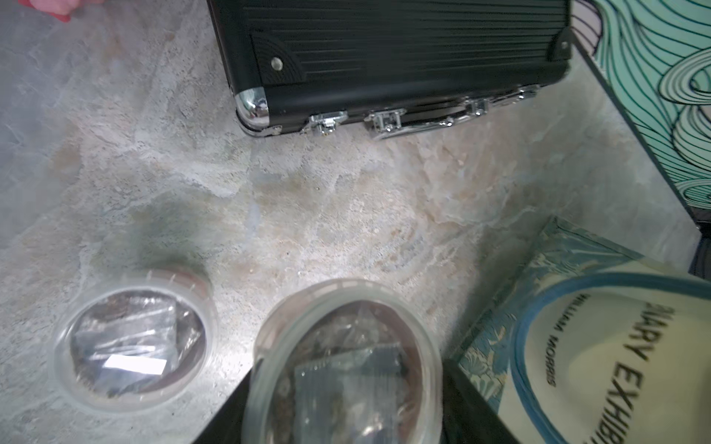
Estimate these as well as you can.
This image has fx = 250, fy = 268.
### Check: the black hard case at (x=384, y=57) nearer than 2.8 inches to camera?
No.

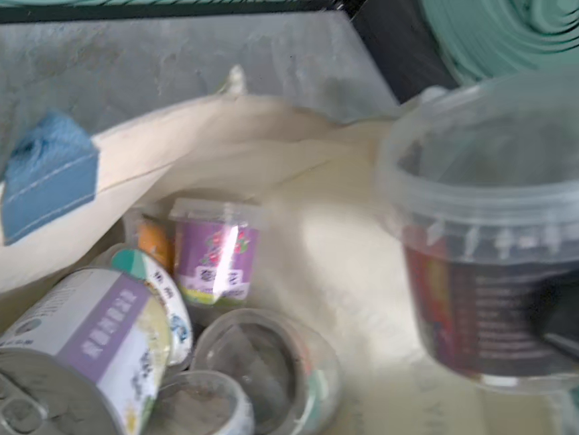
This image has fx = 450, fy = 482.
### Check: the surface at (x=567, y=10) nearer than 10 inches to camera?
No.

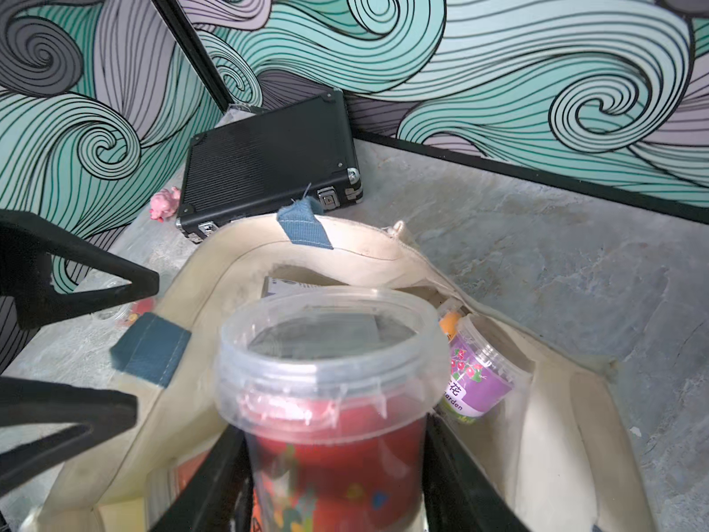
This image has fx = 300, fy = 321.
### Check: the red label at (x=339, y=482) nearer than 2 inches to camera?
No.

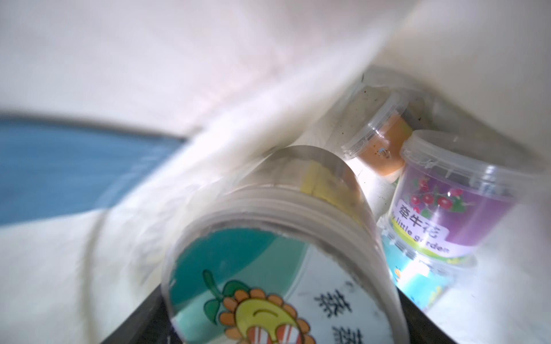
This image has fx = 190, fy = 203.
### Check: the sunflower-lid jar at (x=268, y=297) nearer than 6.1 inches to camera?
Yes.

